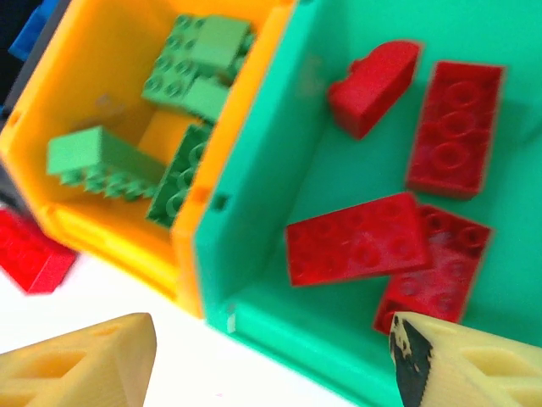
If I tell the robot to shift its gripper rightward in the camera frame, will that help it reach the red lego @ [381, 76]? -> Yes.
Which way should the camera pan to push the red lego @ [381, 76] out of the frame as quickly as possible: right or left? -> Left.
